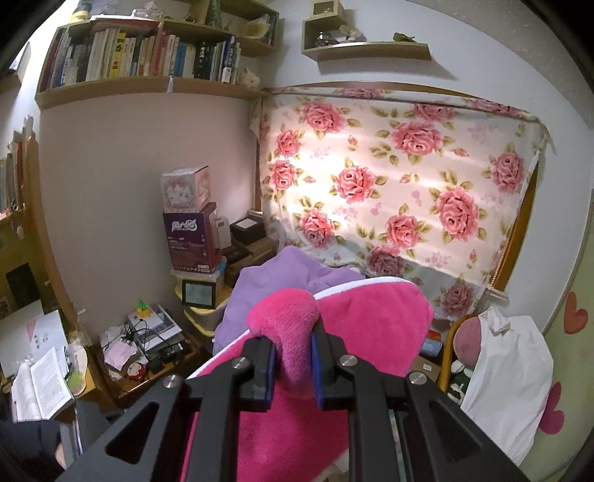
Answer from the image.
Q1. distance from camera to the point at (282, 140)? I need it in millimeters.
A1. 1149

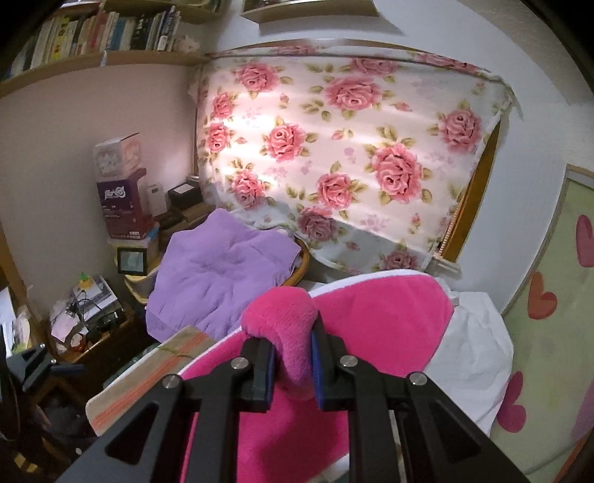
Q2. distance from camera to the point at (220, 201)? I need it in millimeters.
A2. 1198

